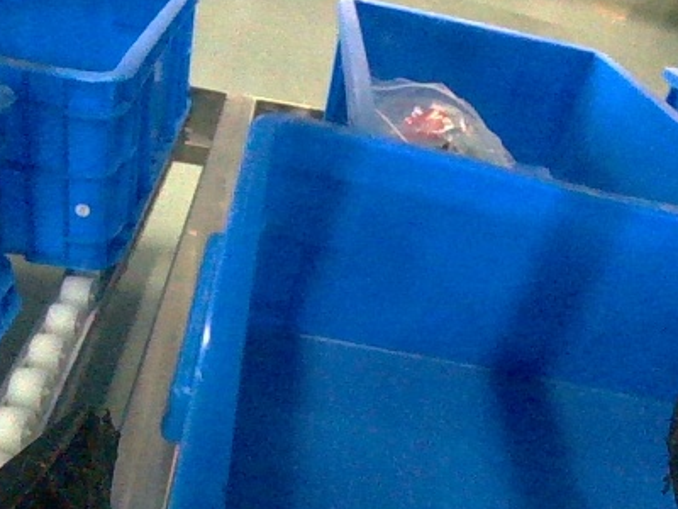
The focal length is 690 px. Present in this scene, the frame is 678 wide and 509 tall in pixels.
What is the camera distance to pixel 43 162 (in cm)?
50.3

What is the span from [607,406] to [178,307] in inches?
13.32

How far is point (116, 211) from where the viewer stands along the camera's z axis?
21.93 inches

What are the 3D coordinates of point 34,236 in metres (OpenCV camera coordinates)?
(-0.237, -0.014, 0.537)

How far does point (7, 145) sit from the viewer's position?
49.2 cm

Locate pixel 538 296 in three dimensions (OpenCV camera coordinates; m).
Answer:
(0.143, 0.030, 0.493)

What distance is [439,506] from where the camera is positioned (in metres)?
0.412

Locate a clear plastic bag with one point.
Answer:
(438, 124)

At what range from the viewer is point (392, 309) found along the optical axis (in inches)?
19.49

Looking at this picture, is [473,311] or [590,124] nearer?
[473,311]

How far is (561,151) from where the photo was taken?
3.015 ft

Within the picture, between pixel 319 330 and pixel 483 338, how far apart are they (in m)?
0.123

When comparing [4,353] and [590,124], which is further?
[590,124]

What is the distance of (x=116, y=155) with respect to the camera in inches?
20.76

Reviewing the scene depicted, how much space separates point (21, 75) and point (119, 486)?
0.276 metres

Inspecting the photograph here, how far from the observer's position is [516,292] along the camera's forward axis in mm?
490

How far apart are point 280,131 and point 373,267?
0.116 m
